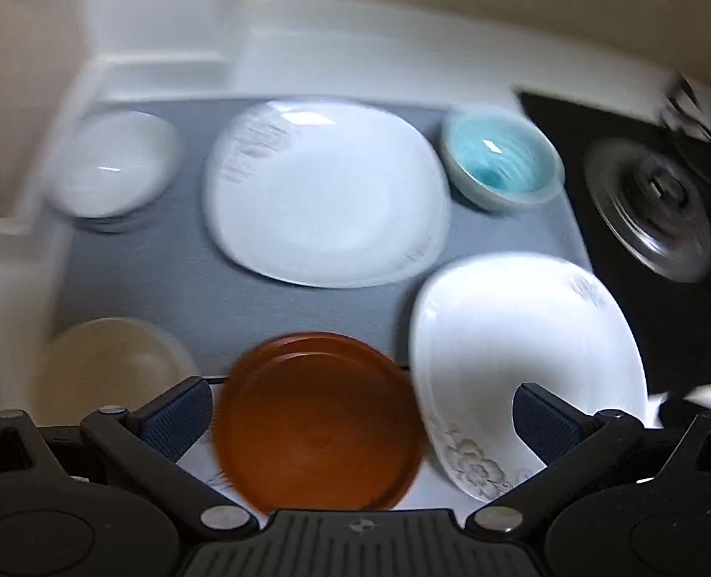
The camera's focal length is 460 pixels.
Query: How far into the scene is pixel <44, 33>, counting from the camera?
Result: Maybe 30.4 cm.
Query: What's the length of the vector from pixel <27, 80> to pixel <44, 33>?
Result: roughly 5.0 cm
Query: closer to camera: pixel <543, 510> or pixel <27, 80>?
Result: pixel <543, 510>
